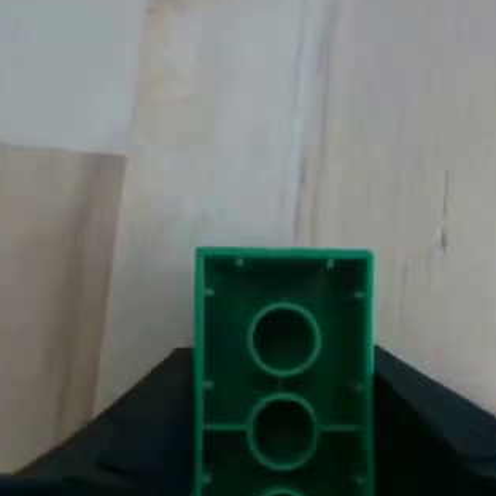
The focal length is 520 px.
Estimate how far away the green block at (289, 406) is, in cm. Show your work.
Real size ≈ 2.9 cm
Edge pixels: (196, 406), (371, 406)
Apparent size = 371 - 196 = 175 px
Distance = focal length · real size / apparent size = 520 · 2.9 / 175 = 8.6 cm
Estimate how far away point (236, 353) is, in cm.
9.2
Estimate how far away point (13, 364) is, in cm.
11.1
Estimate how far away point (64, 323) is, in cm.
11.1
